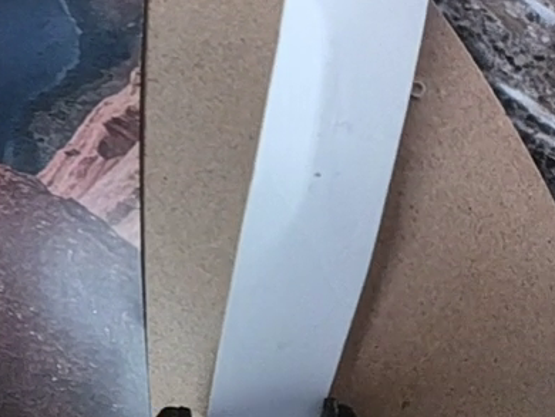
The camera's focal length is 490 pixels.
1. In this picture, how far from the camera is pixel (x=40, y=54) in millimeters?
112
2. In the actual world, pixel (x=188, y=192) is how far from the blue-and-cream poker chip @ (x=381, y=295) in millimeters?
Not visible
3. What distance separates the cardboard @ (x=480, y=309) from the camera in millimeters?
92
